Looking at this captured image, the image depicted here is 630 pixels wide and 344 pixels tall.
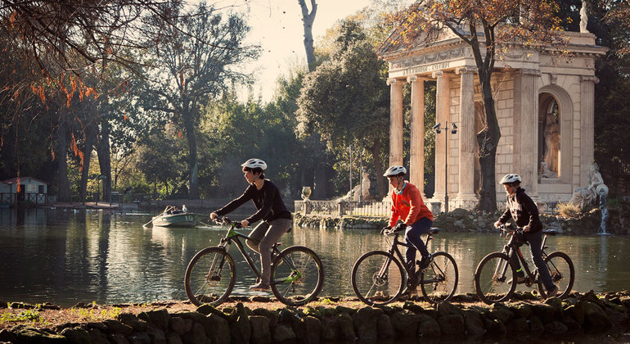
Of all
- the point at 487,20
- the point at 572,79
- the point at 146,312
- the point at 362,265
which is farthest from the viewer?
the point at 572,79

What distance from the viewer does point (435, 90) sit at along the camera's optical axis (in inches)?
1962

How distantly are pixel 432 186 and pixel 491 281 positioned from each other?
51575mm

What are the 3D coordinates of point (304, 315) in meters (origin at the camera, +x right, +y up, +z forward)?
(-0.13, -1.77, 9.91)

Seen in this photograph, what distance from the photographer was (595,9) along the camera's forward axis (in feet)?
152

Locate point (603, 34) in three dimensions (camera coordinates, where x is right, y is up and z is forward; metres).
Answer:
(16.94, 8.05, 47.31)

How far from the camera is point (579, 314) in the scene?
11320 mm

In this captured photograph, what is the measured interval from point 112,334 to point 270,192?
2.94 meters

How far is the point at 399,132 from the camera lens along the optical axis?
46.3 m

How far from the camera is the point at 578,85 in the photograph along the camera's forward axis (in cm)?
4347

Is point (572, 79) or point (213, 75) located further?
point (213, 75)

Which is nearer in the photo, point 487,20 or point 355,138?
point 487,20

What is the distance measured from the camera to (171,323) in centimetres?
900

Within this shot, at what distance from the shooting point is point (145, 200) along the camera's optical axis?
77.6 meters

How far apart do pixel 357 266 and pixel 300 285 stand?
859mm

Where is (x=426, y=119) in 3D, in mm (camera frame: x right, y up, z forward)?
(7025, 3319, 50656)

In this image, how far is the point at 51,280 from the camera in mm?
17484

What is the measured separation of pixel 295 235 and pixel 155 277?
1740 cm

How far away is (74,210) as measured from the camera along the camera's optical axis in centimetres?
6122

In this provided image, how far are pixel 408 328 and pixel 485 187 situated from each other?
2783 cm

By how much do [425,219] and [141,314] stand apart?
14.4 ft

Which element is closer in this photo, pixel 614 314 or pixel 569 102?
pixel 614 314

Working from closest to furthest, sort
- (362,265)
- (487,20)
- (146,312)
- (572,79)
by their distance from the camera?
(146,312), (362,265), (487,20), (572,79)
